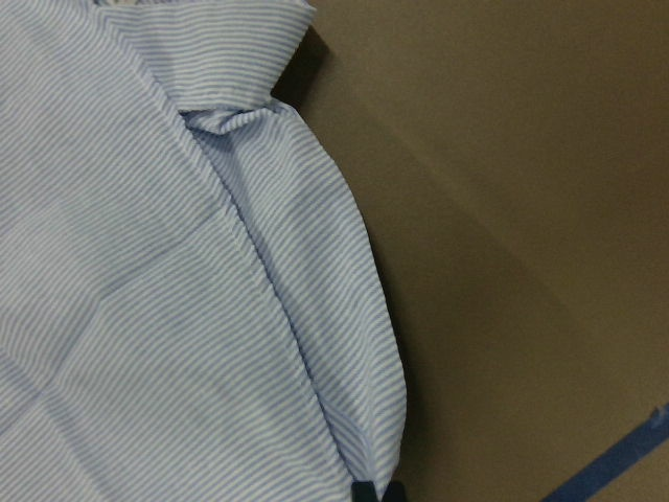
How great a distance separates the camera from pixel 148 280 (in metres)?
0.20

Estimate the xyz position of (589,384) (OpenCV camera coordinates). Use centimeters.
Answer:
(9.7, 5.2, 18.4)

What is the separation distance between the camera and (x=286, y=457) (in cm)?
17.8

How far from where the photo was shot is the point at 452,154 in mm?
194

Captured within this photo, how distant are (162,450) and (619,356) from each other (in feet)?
0.60

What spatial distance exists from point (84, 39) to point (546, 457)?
0.854 ft

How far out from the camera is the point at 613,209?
18.4cm

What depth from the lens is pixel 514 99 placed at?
7.50 inches

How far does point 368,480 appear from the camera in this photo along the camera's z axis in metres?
0.16

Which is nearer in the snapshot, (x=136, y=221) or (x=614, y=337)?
(x=614, y=337)

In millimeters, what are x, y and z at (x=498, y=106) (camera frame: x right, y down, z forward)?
(64, -57, 192)

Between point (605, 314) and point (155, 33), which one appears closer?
point (605, 314)

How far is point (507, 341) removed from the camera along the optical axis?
0.19m

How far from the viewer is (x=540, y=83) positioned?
189 millimetres

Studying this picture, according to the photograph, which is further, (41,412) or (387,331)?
(41,412)

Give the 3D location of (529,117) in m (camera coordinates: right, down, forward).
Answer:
(0.076, -0.052, 0.189)

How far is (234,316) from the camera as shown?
0.629 feet

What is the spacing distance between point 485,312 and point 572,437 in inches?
2.25

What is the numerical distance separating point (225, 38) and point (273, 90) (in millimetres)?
28

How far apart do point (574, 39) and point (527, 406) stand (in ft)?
0.47

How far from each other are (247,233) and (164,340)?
5.5 centimetres
